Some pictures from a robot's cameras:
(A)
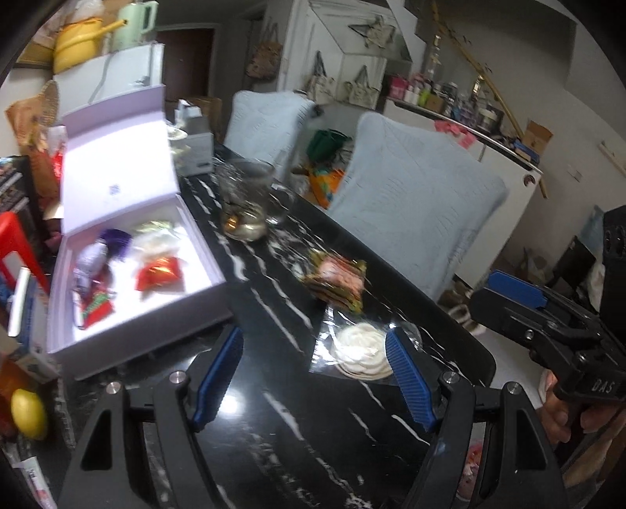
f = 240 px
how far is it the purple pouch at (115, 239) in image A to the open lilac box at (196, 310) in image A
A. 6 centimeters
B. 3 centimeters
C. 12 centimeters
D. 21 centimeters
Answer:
D.
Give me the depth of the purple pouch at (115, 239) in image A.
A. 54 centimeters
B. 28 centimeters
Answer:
B.
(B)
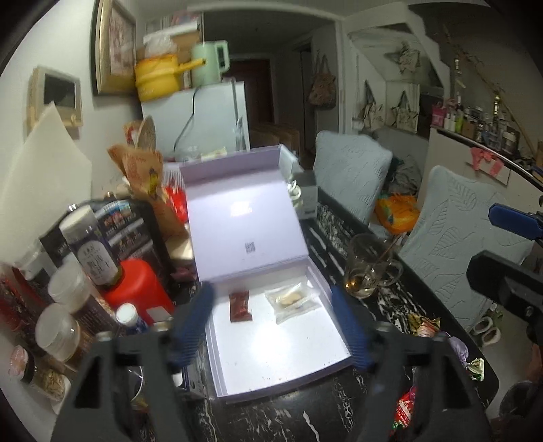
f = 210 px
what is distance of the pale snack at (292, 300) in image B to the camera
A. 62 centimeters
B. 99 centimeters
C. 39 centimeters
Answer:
C.
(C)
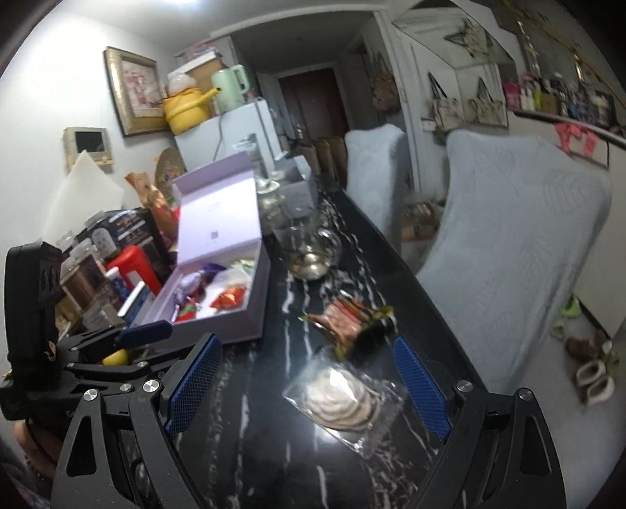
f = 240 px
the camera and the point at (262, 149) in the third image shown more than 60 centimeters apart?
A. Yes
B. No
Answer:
A.
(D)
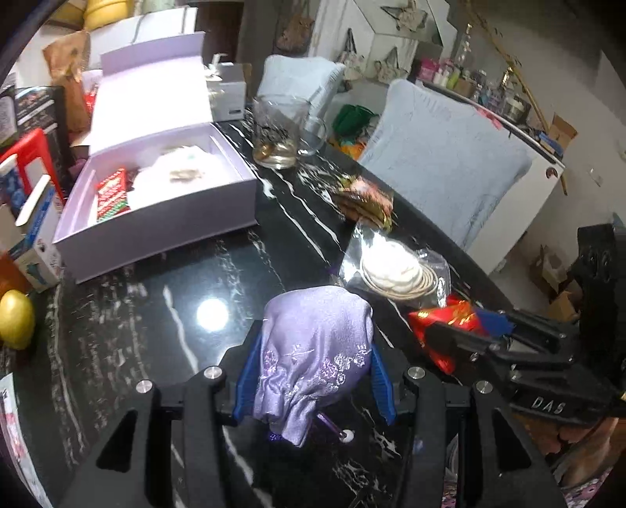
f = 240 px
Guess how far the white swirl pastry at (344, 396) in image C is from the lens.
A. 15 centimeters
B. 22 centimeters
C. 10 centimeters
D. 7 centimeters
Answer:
B.
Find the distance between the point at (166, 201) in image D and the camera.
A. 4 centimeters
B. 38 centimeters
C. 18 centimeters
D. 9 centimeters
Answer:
C.
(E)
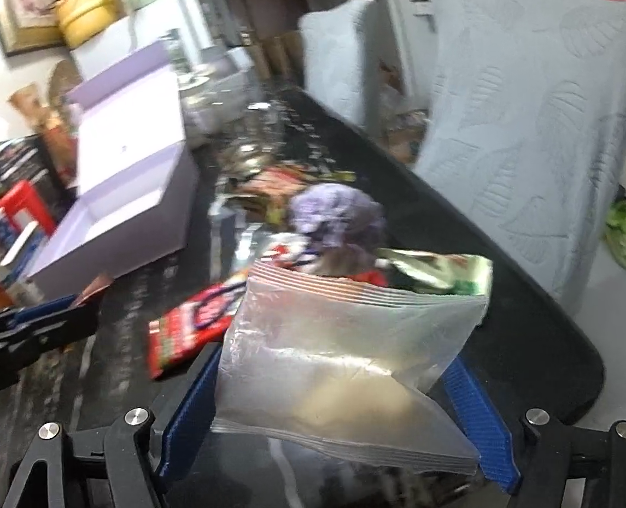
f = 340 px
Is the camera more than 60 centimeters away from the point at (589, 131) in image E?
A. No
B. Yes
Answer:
A.
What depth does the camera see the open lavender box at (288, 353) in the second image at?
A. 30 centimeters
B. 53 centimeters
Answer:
A.
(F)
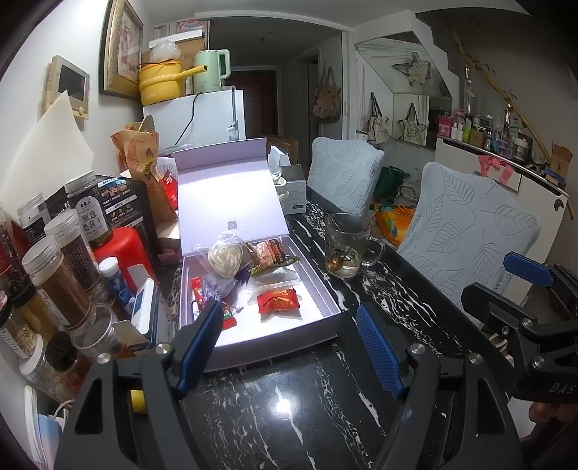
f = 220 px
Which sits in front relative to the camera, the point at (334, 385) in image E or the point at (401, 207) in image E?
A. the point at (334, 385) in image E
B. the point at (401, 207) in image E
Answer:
A.
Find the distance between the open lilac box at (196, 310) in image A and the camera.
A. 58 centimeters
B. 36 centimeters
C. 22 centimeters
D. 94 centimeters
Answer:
C.
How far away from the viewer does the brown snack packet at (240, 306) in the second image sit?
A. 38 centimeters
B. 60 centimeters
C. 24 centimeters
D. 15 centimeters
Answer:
A.
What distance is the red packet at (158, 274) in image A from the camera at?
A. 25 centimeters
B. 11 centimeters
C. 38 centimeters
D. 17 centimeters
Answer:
A.
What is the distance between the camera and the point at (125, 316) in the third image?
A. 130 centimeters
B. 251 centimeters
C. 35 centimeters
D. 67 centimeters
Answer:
C.
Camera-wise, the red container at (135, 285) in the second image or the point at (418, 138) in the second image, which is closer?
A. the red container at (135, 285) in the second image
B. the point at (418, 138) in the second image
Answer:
A.
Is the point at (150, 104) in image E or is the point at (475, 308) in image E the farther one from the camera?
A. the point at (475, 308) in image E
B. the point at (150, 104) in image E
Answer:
B.
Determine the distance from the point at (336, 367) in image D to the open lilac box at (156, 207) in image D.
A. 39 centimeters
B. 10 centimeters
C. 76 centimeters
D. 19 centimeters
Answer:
D.
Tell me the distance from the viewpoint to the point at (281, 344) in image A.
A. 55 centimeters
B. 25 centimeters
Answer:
B.
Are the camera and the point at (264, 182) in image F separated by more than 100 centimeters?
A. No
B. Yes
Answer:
A.
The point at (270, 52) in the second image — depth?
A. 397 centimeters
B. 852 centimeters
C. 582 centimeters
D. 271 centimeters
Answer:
D.
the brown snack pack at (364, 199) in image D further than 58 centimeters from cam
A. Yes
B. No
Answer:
B.
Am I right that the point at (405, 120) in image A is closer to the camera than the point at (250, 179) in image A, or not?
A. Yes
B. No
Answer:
B.
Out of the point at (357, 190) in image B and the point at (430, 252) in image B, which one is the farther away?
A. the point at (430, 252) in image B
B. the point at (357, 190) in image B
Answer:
B.
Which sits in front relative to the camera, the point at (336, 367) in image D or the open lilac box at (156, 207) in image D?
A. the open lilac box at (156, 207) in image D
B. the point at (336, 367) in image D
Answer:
B.
